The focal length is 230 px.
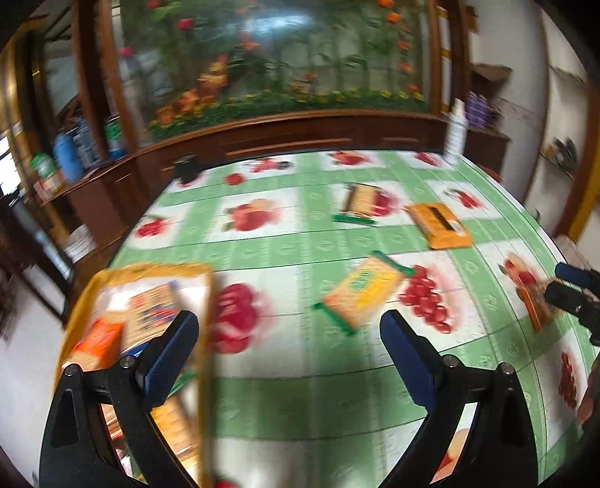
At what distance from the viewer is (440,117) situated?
1043 mm

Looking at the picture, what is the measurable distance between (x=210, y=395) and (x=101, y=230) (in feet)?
5.187

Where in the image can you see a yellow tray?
(203, 338)

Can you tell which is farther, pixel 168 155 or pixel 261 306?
pixel 168 155

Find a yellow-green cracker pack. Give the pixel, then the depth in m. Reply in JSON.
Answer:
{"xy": [362, 291], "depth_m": 0.217}

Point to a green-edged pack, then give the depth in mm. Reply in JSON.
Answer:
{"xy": [358, 202], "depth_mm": 335}

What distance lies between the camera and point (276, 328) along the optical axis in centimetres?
21.7

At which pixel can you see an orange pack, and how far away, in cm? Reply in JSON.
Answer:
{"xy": [438, 225], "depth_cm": 28.5}

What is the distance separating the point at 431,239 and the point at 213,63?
120.4 centimetres

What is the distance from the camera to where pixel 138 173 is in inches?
42.40

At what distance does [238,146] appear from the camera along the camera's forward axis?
3.609 feet

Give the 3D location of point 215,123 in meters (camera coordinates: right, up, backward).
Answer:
(-0.430, 0.628, -1.036)

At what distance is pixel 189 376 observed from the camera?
0.154m

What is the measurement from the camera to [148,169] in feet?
3.578

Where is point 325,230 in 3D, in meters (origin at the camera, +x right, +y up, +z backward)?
(0.035, 0.018, -0.321)

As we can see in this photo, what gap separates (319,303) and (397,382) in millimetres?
114

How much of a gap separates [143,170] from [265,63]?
910 mm

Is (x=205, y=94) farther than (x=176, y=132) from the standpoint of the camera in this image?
No

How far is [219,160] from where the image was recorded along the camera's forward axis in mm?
1136

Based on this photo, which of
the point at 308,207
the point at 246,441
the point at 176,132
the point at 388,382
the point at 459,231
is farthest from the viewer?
the point at 176,132

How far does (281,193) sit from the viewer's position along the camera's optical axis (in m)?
0.406
